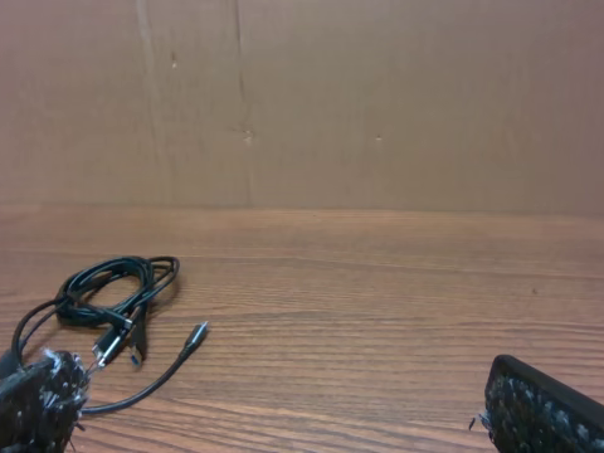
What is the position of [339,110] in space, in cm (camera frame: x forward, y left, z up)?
(57.8, -5.2, 16.4)

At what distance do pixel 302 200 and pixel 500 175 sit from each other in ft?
0.943

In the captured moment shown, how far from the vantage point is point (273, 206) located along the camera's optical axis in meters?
0.650

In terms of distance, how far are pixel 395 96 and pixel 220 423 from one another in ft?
1.501

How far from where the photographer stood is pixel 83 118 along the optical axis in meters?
0.632

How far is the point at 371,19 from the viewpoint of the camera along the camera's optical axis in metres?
0.527

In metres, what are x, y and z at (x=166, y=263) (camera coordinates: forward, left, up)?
(0.503, 0.168, -0.046)

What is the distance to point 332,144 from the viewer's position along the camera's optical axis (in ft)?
1.964

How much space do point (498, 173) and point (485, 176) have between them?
1.9 cm

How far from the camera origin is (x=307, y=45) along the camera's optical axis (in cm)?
54.9

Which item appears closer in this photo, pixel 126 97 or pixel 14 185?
pixel 126 97

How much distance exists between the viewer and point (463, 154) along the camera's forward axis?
0.580m

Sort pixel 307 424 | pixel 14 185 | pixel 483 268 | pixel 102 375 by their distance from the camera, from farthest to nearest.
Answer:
1. pixel 14 185
2. pixel 483 268
3. pixel 102 375
4. pixel 307 424

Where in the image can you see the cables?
(115, 302)

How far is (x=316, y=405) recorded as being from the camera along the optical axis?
30.7cm

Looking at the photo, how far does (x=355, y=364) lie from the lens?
0.344 metres

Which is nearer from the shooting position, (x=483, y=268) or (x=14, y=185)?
(x=483, y=268)

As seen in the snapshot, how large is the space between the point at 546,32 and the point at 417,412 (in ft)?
1.582
